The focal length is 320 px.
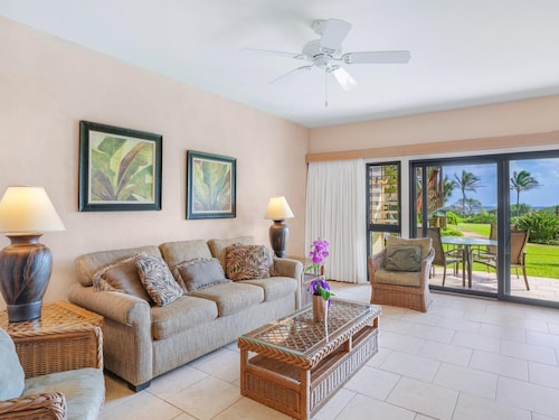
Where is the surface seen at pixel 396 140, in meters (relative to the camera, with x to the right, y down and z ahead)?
(1.88, -1.11, 4.96)

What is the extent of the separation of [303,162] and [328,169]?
48cm

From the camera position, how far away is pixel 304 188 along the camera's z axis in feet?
19.1

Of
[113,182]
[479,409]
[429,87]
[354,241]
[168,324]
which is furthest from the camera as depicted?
[354,241]

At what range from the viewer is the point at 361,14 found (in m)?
2.34

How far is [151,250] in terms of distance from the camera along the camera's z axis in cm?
324

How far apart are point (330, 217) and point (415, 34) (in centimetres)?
338

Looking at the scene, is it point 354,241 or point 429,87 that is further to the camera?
point 354,241

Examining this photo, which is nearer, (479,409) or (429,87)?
(479,409)

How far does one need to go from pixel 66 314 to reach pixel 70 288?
0.48 meters

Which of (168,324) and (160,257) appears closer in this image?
(168,324)

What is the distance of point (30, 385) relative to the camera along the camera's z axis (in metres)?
1.60

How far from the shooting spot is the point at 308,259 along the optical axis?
4672 mm

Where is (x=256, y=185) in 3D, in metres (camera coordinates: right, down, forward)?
(-0.32, -0.36, 4.78)

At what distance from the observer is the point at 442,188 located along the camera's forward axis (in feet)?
15.4

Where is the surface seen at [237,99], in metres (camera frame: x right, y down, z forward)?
(-0.54, -1.48, 4.32)

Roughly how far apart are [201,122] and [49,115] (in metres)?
1.56

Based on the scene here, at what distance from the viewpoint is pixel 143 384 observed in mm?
2351

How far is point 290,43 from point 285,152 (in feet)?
8.43

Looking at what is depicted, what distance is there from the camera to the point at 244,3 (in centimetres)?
230

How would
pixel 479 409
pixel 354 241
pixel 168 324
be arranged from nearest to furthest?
pixel 479 409
pixel 168 324
pixel 354 241

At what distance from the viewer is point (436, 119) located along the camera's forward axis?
4.63 meters

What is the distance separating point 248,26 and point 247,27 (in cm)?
2
